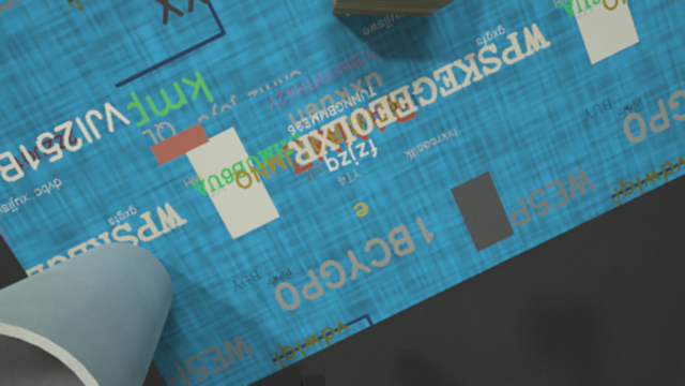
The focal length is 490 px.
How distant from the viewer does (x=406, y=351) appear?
0.249 metres

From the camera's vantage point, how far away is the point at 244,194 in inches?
8.89

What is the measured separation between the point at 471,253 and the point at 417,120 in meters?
0.071

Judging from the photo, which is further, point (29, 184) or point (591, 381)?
point (591, 381)

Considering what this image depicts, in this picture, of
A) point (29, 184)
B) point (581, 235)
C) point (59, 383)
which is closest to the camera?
point (59, 383)

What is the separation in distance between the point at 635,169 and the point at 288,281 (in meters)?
0.177

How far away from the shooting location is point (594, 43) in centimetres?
22.6

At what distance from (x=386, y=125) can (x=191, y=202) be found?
0.096m

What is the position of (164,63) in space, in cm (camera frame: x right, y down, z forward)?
(-7.7, -5.6, 21.2)

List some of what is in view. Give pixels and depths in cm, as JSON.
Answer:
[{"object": "cup", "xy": [85, 320], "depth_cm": 14.5}]

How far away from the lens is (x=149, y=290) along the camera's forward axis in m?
0.197

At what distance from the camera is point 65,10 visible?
0.205 m

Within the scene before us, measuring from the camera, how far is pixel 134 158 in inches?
8.61

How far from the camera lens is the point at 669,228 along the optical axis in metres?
0.248

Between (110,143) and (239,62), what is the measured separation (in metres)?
0.067

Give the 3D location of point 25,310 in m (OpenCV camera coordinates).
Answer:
(-0.087, 0.032, 0.135)

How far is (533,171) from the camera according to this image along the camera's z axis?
0.235 m

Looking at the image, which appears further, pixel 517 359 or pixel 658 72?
pixel 517 359
